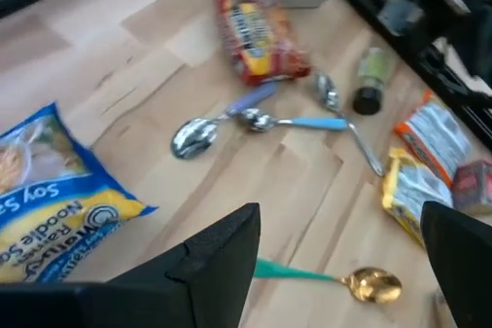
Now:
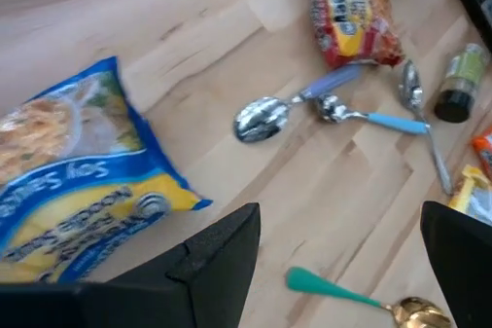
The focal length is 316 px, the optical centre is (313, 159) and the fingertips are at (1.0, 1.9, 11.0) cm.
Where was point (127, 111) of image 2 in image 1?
[71, 145]
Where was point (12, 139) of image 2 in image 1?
out of view
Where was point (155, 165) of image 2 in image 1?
[101, 184]
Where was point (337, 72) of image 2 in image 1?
[258, 90]
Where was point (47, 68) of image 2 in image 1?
out of view
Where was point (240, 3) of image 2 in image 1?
[162, 48]
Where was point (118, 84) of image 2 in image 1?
[59, 123]
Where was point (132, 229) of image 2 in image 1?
[89, 240]
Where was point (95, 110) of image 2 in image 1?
[42, 145]
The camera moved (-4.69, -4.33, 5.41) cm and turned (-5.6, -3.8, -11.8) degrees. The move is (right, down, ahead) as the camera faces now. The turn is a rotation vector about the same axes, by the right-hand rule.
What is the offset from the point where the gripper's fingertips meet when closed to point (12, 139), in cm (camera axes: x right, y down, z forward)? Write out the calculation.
Same point in image 1: out of view, so can't triangulate
Depth ≈ 17.2 cm
Right of the camera ≈ -16.7 cm
Down from the camera ≈ -1.1 cm
Offset = (right, down, depth) − fingertips = (-16.7, -1.1, 17.2) − (1.0, 1.9, 11.0) = (-17.7, -3.0, 6.2) cm
Would the fingertips close on that exact spot? no
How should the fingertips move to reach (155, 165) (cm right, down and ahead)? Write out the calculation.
Same point in image 1: (101, 184)
Lens distortion: small
Without the rotation = (101, 184) rotated by (5.6, 3.8, 11.8) degrees = (132, 113)
Disparity in y = 113 − 165 = -52 px
Pixels from centre = 113 − 159 = -46 px
Depth = (focal length × move down − pixels from centre × move ahead) / disparity = (316 × (-4.33) − (-46) × 5.41) / (-52) = (-1368.28 − (-248.86)) / (-52) = -1119.42 / (-52) = 21.5 cm
Right of the camera ≈ -10.9 cm
Down from the camera ≈ 0.4 cm
Offset = (right, down, depth) − fingertips = (-10.9, 0.4, 21.5) − (1.0, 1.9, 11.0) = (-11.9, -1.5, 10.5) cm
Would the fingertips close on that exact spot? no
